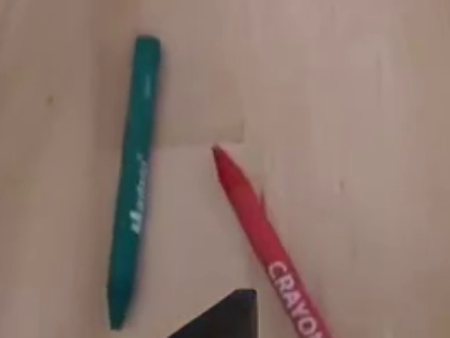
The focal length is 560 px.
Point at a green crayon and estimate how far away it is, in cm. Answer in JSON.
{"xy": [131, 183], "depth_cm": 16.7}
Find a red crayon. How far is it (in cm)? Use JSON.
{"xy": [288, 288], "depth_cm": 16.0}
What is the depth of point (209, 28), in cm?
17.3
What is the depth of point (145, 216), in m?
0.17
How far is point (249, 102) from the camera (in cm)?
16.9
